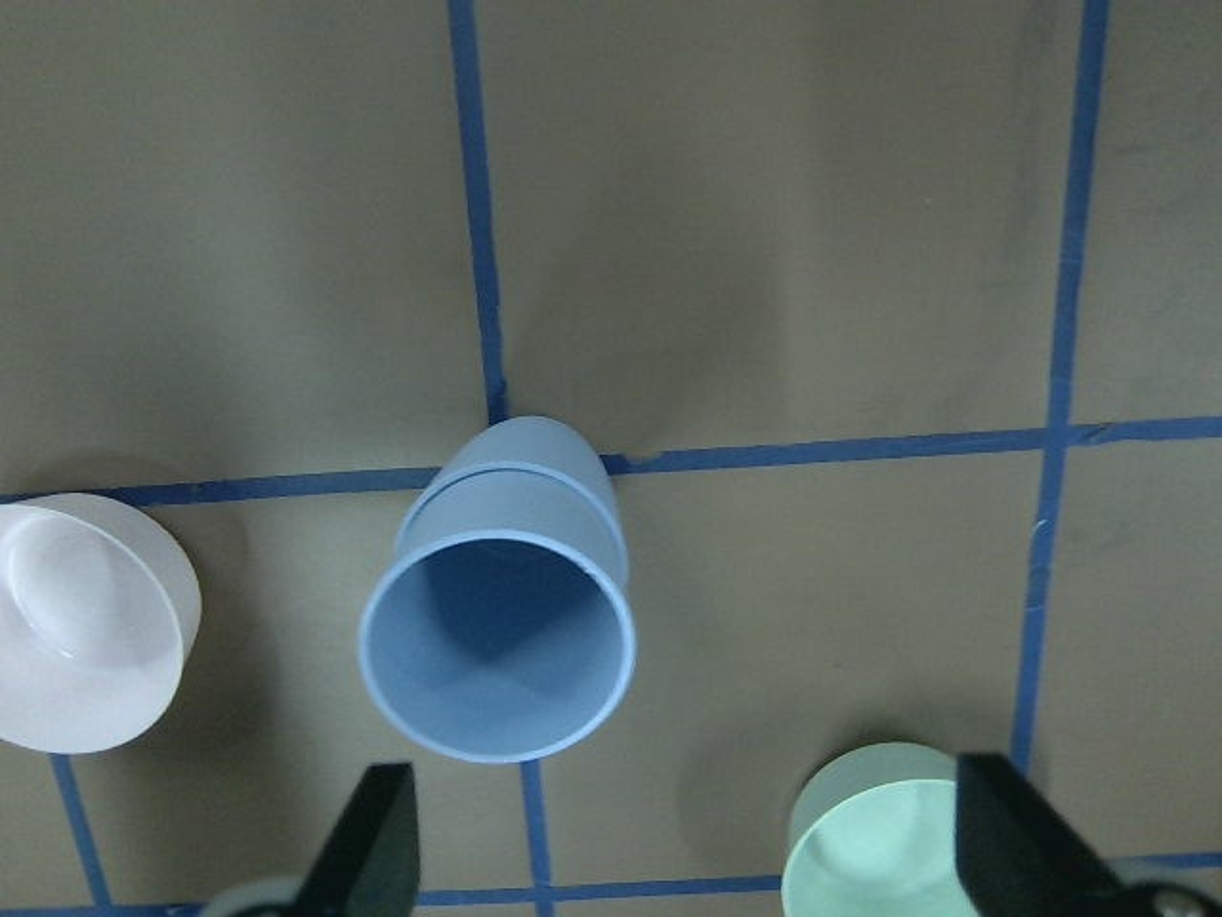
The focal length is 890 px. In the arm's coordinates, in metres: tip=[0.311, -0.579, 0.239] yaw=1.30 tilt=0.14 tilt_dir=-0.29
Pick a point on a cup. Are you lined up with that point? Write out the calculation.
Cup: at (100, 591)
Where the gripper would land: (645, 462)
Offset right in the image: about -0.255 m
Offset up in the image: about -0.055 m
Image right, in the arm's axes = (cos(yaw), sin(yaw)) = (cos(1.30), sin(1.30)) = (0.267, 0.964)
Image up, in the arm's axes = (-sin(yaw), cos(yaw)) = (-0.964, 0.267)
Move = offset right * image right + offset up * image up = -0.255 * (0.267, 0.964) + (-0.055) * (-0.964, 0.267) = (-0.015, -0.261) m
Goal = tip + move = (0.311, -0.579) + (-0.015, -0.261) = (0.296, -0.840) m
Length of the move = sqrt((-0.015)^2 + (-0.261)^2) = 0.261 m
Lined up (within 0.02 m)? 0.261 >= 0.02, so no
